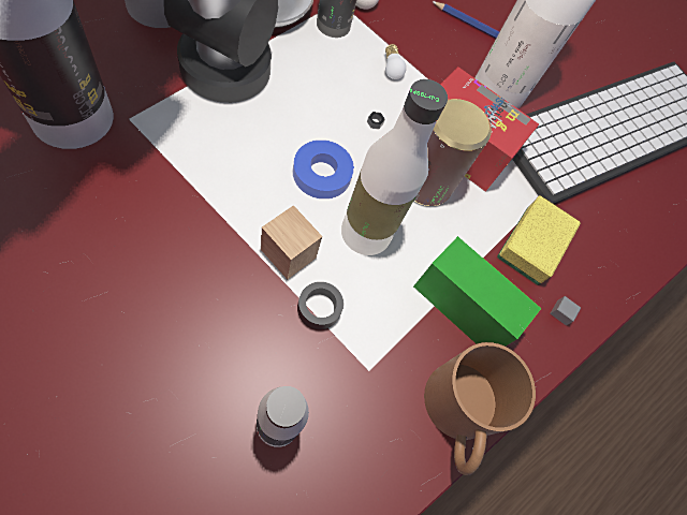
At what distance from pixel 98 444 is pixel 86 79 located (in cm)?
35.4

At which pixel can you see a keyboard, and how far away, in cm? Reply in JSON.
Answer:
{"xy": [605, 133], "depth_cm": 70.5}

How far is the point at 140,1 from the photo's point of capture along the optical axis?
2.093 feet

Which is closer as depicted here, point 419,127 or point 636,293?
point 419,127

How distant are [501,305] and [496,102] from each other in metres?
0.255

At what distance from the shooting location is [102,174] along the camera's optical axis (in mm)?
573

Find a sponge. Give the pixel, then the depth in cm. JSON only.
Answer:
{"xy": [539, 240], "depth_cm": 59.6}

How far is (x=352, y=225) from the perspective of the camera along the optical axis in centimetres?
54.8

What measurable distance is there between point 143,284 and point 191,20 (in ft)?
0.944

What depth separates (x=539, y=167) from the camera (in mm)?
660

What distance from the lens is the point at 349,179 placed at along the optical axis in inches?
23.69

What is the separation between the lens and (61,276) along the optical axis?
1.704 ft

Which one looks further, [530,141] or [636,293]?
[530,141]

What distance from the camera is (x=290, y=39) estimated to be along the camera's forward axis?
0.702 meters

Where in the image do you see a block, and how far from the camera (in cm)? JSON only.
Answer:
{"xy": [476, 296], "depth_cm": 51.2}

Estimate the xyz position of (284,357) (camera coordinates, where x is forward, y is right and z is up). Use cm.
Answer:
(52.3, -5.9, -10.2)

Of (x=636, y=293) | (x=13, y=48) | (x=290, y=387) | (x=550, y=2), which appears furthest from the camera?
(x=636, y=293)

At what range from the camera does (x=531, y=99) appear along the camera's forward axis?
732 mm

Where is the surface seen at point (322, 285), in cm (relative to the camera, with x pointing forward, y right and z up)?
(54.1, -2.2, -3.0)

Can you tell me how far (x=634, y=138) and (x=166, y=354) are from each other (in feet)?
2.179
